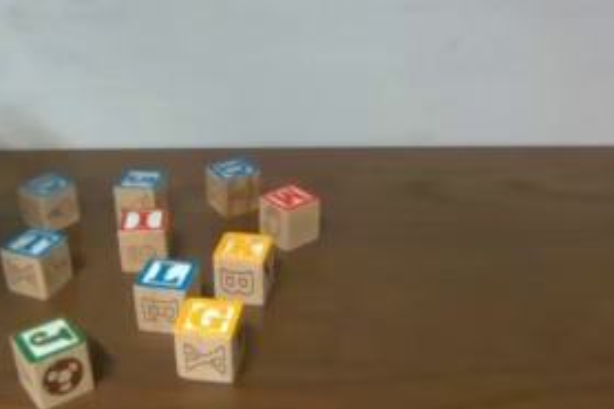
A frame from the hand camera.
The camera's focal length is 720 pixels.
Question: The pale block at [47, 345] width?
Answer: 3.5 centimeters

